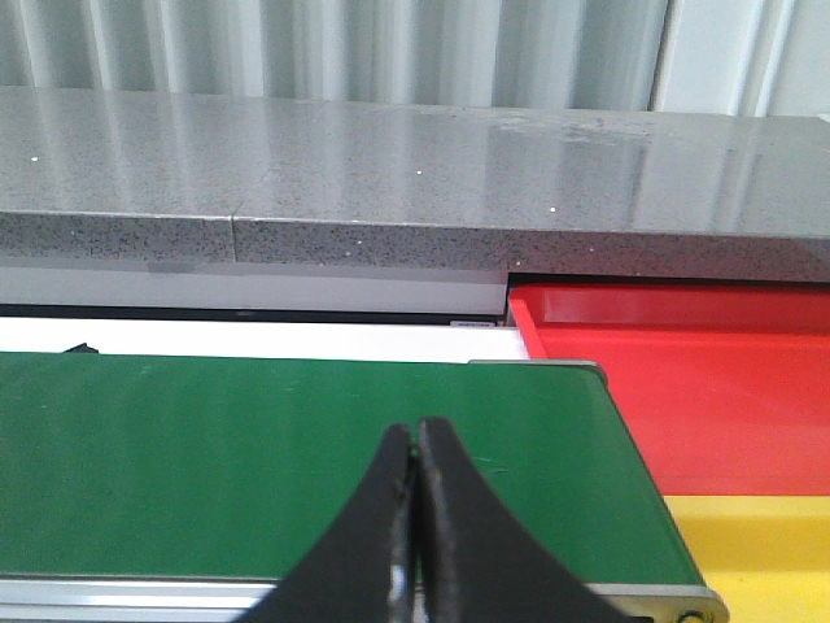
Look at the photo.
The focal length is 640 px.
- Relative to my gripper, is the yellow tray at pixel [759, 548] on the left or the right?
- The yellow tray at pixel [759, 548]? right.
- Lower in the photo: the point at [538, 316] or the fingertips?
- In the photo, the fingertips appear lower than the point at [538, 316].
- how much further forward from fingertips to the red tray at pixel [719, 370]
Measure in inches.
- Roughly 13.5 inches.
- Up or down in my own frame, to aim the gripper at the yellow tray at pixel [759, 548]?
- Move the gripper down.
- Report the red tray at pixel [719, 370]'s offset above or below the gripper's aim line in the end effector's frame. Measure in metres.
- Shift 0.154 metres down.
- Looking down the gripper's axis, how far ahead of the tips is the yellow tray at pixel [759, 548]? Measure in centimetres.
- About 15.6 centimetres along the axis.
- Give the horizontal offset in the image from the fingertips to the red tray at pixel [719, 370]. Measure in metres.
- Probably 0.228 metres to the right.
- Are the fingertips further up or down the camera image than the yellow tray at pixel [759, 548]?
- In the camera image, the fingertips appear further up.
